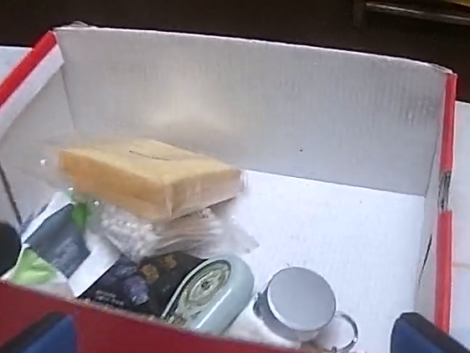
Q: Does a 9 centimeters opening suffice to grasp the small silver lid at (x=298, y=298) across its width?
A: yes
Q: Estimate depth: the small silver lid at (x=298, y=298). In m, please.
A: 0.335
